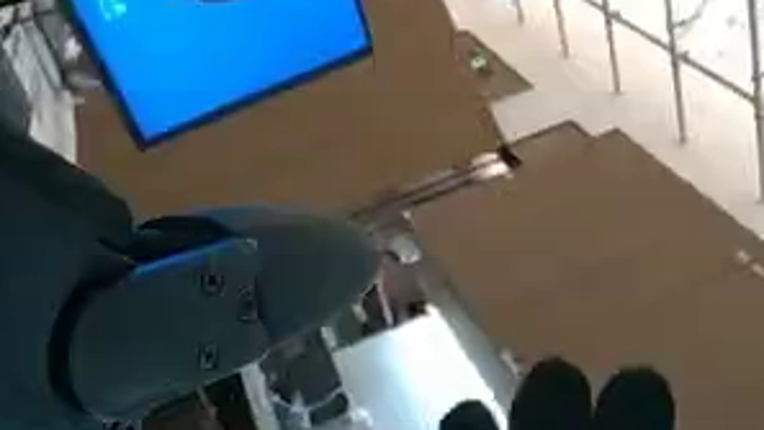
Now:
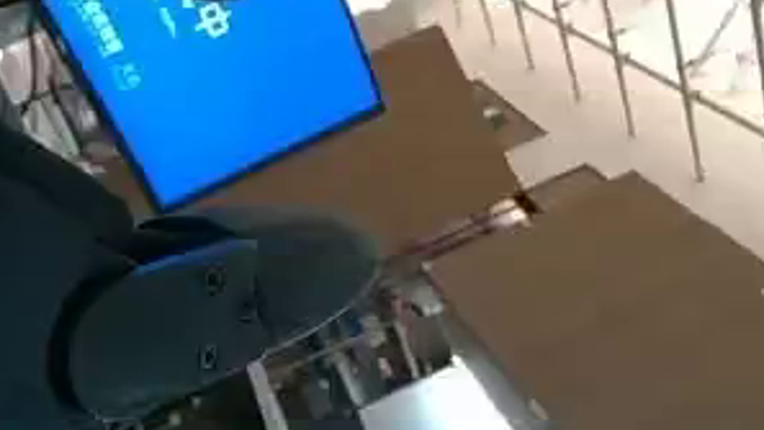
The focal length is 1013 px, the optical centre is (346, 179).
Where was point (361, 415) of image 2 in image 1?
[334, 358]
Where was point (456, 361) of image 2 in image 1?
[431, 310]
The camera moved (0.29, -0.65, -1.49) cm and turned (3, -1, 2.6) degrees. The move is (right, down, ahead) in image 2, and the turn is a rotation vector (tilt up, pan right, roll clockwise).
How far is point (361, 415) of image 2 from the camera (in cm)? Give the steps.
Same point in image 1: (334, 358)
Lens distortion: small
Corrected for the turn = (334, 358) rotated by (-3, 1, -2.6) degrees = (361, 413)
Parallax in y = 413 - 415 = -2 px, too small to triangulate
Depth ≈ 322.1 cm
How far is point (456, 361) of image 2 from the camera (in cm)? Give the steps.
Same point in image 1: (431, 310)
Lens distortion: small
Corrected for the turn = (431, 310) rotated by (-3, 1, -2.6) degrees = (457, 360)
Parallax in x = 457 - 456 = 1 px, too small to triangulate
Depth ≈ 335.2 cm
